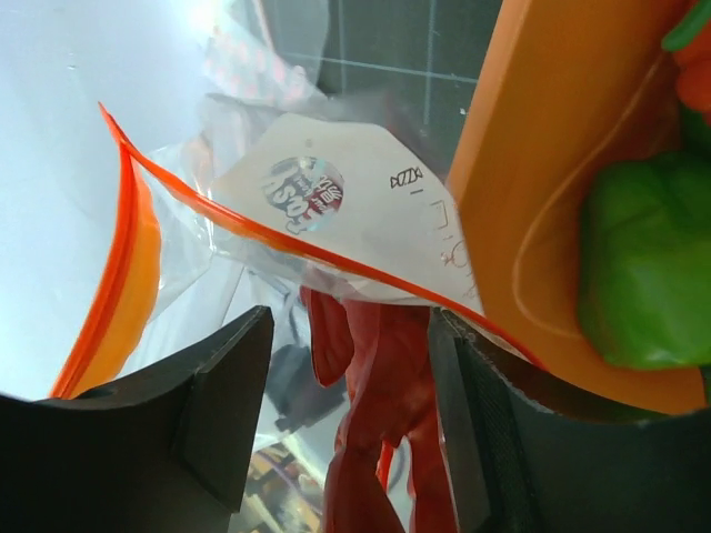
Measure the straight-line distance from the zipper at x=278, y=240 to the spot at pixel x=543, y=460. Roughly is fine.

around 10 cm

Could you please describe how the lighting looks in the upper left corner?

Bright, with some glare.

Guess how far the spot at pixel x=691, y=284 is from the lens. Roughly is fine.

around 14 cm

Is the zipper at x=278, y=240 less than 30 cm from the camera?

yes

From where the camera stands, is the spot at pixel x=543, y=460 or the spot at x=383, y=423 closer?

the spot at pixel x=543, y=460

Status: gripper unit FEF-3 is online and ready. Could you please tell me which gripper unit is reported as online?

The gripper unit reported as online is FEF-3.

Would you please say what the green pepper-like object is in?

It is in the orange container.

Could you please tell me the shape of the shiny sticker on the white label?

The shiny sticker is round.

